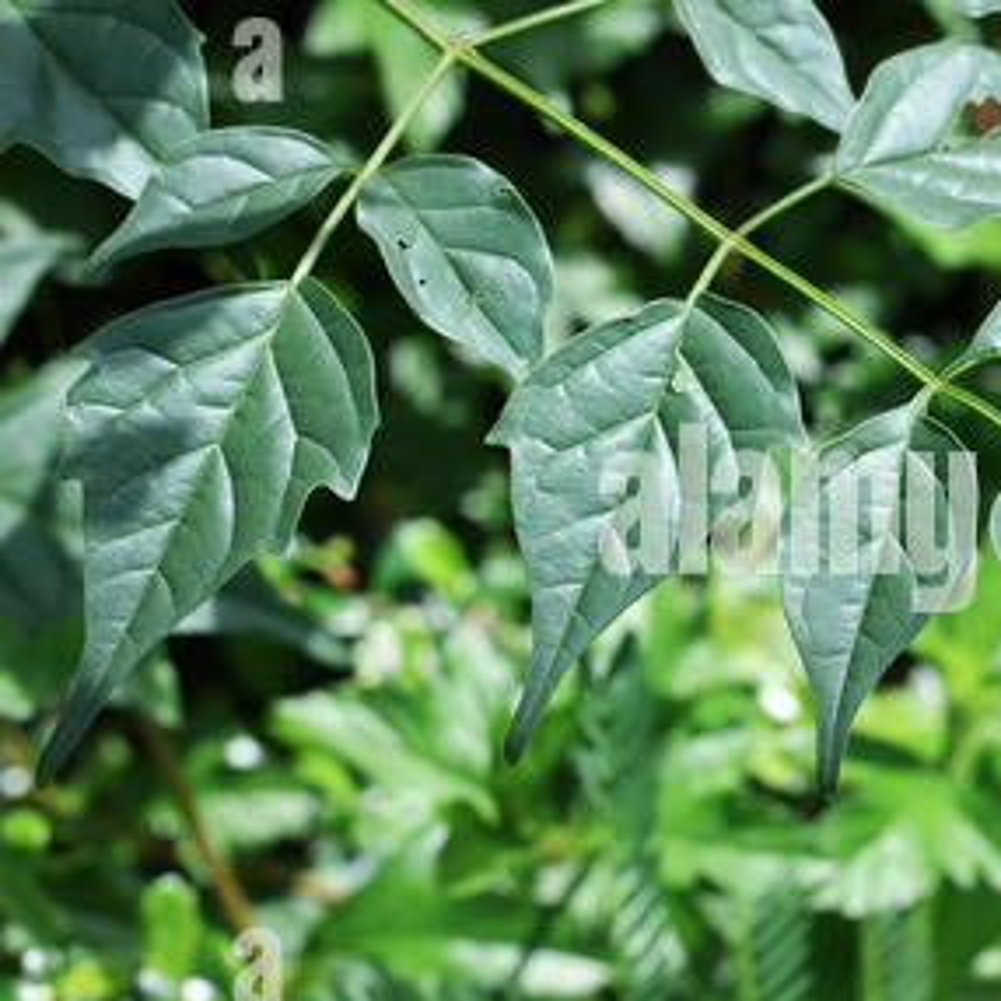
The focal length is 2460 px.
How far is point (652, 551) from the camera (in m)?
0.257
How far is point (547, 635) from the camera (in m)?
0.252
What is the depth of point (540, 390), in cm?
26.4
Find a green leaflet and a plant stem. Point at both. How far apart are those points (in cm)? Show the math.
Green leaflet: pixel (201, 460), depth ≈ 26.4 cm
Plant stem: pixel (372, 166), depth ≈ 27.8 cm
Difference in the image plane ≈ 3.7 cm
Depth difference = 27.8 - 26.4 = 1.4 cm
Distance = √(difference in the image plane² + depth difference²) = √(3.7² + 1.4²) = 4.0 cm
